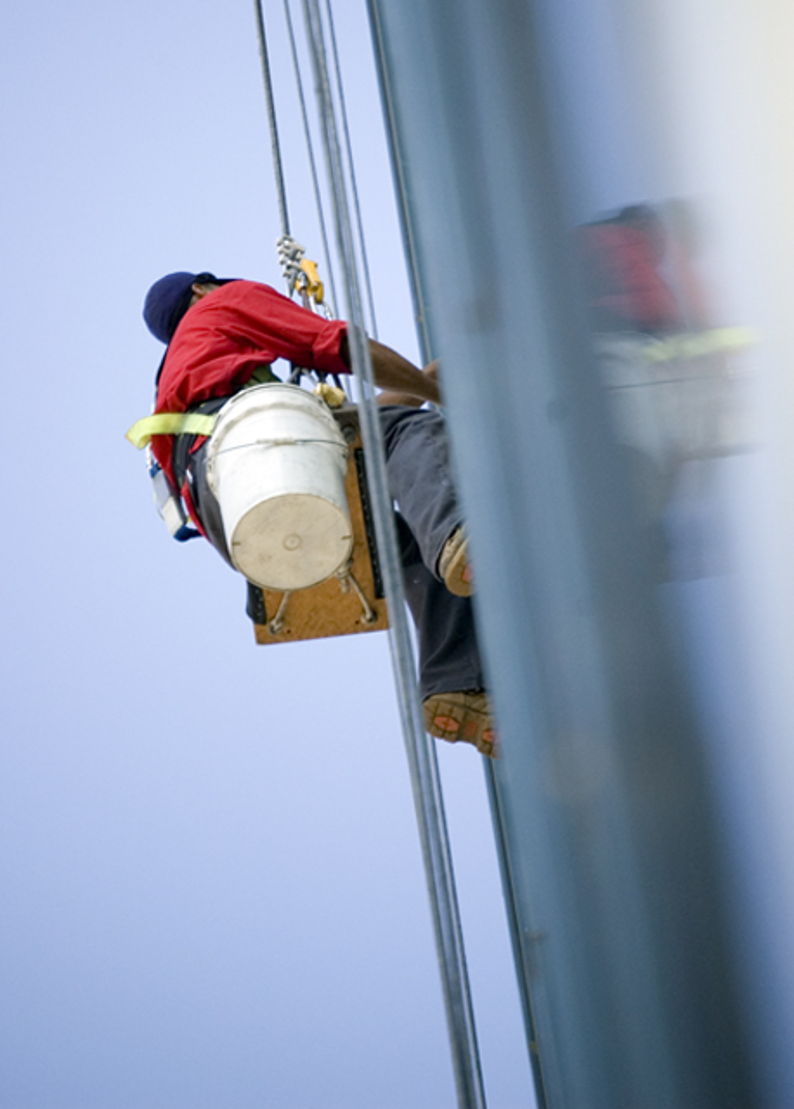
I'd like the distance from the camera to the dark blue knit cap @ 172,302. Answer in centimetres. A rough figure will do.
495 cm
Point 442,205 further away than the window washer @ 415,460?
no
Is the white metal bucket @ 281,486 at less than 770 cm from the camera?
yes
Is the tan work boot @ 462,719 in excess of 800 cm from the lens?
no
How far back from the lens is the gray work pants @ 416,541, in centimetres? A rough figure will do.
451 cm
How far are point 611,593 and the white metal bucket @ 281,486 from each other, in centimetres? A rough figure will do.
196 cm
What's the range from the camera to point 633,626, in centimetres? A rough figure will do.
233 cm
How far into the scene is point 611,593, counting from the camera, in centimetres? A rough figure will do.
234 cm
